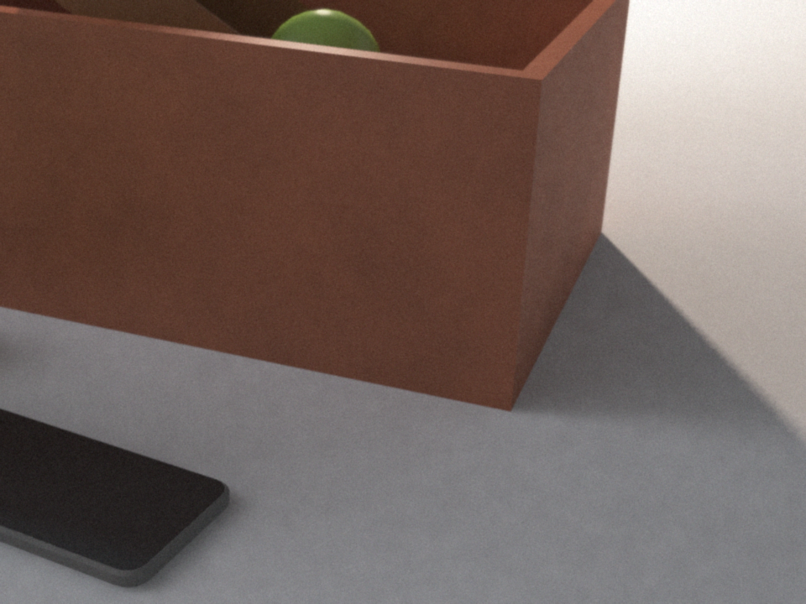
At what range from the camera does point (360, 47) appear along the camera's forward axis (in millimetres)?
663

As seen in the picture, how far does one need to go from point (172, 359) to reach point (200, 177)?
0.330 ft

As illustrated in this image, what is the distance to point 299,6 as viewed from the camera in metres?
0.774

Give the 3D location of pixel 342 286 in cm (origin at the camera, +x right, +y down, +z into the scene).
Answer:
(-3.0, -0.8, 59.5)

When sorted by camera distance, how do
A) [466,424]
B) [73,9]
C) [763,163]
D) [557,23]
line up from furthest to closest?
[763,163] > [557,23] > [73,9] > [466,424]

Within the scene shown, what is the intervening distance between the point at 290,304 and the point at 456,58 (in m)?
0.260

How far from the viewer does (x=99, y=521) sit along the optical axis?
0.485 metres

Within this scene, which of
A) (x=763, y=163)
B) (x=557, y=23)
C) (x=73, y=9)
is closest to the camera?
(x=73, y=9)

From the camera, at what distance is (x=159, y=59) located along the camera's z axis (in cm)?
57.7

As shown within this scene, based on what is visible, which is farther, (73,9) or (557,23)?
(557,23)

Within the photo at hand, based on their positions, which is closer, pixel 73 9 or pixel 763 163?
pixel 73 9

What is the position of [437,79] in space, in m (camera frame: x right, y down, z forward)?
(0.016, -0.101, 0.535)

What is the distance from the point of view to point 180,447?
0.551 m

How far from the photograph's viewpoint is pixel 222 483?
51.3 cm

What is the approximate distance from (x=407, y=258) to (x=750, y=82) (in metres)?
0.742

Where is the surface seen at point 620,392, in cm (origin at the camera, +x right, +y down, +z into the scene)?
(11.4, 4.7, 61.6)

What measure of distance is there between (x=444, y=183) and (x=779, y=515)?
0.213 m

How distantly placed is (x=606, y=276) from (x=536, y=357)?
12.9 centimetres

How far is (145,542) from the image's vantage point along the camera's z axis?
1.553 ft

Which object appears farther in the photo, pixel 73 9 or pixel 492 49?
pixel 492 49

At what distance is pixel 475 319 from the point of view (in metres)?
0.578

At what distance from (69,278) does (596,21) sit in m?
0.320

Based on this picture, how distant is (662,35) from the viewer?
4.516 ft
